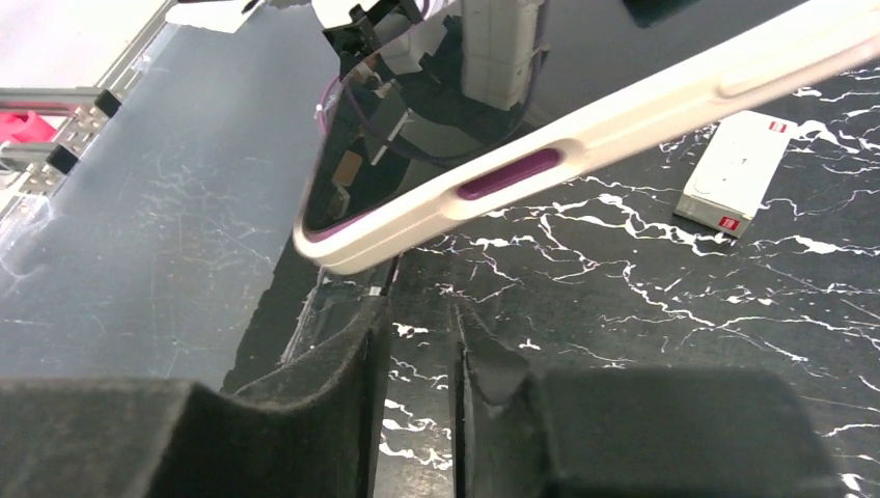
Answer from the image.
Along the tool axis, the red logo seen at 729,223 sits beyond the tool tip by seven inches.
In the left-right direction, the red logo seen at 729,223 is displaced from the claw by ten inches to the right.
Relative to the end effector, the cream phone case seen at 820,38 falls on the right.
